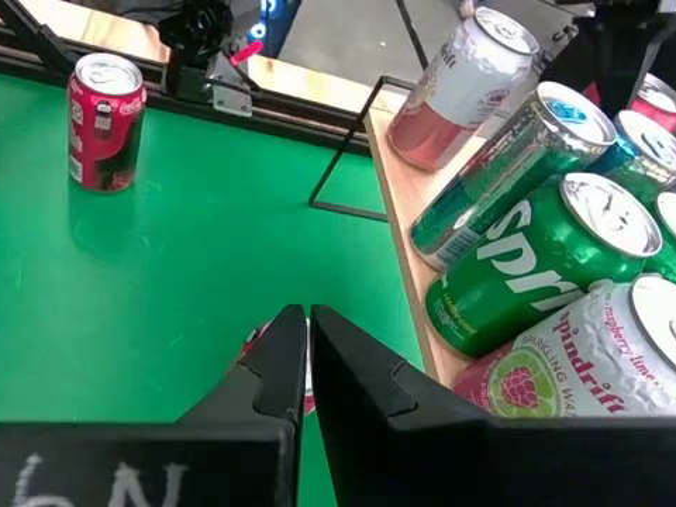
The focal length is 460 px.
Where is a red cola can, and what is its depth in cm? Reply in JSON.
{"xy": [107, 92], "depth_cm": 37.2}
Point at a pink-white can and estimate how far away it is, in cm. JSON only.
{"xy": [479, 68], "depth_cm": 32.8}
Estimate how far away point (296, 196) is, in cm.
55.2
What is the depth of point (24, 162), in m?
0.453
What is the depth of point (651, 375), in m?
0.176
